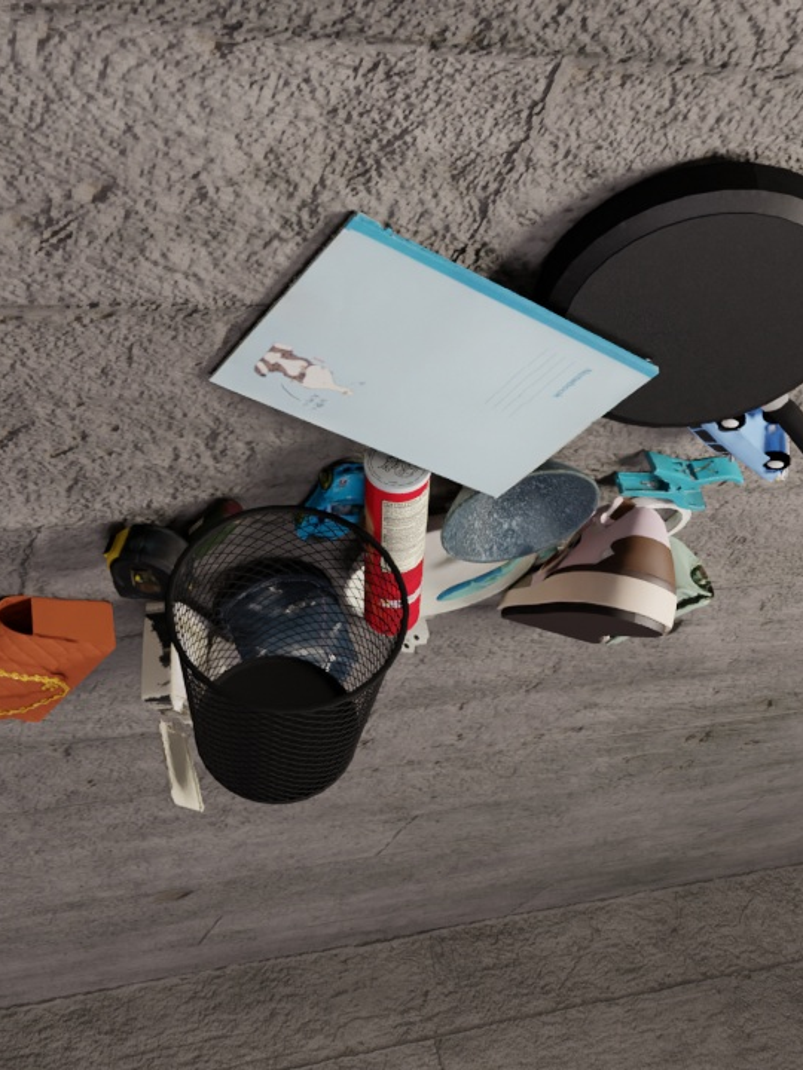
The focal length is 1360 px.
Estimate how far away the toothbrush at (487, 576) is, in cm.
124.3
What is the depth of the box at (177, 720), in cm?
123.7
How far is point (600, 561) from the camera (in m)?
1.23
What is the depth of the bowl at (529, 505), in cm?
113.3
